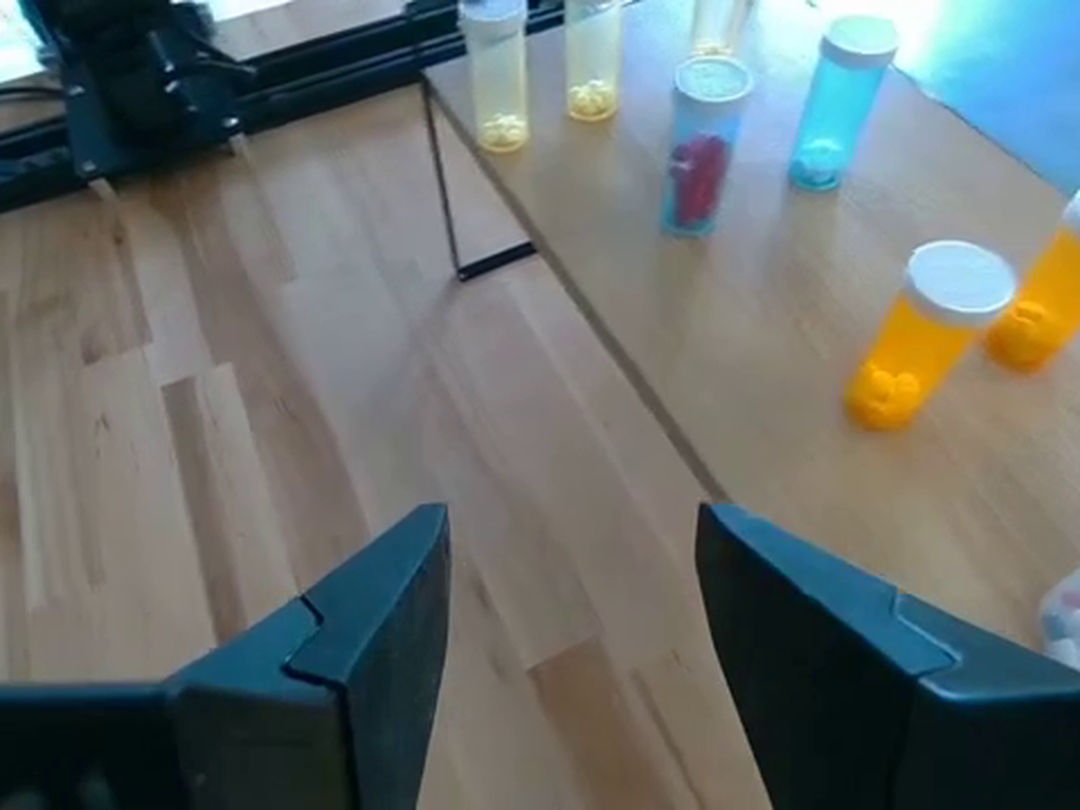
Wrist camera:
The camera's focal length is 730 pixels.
I'm curious, is the white cap at x=959, y=291 wider than 1 centimetre?
Answer: yes
To bring the white cap at x=959, y=291 over to the light blue bottle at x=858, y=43, does the robot need to move it down or up in the image?
Answer: up
Which way sideways should the white cap at x=959, y=291 move so that it sits halfway across the photo horizontally?
Answer: left
